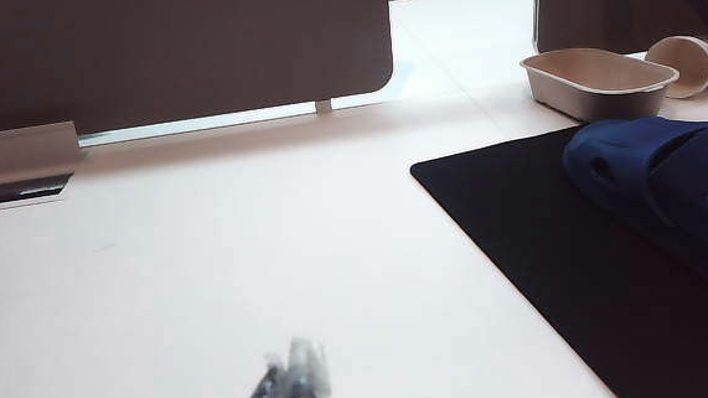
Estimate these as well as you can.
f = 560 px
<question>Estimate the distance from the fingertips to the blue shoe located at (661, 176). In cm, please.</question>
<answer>Approx. 39.8 centimeters</answer>
